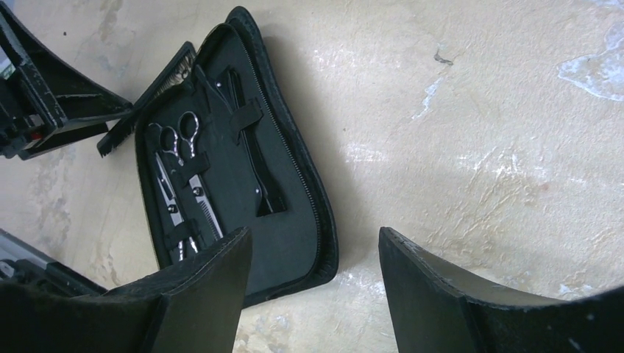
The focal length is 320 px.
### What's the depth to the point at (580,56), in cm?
16.5 cm.

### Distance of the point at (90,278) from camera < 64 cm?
Yes.

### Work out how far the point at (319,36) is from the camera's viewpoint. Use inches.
9.4 in.

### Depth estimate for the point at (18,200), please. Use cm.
47.8 cm.

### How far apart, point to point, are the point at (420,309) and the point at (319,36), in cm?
21.0 cm.

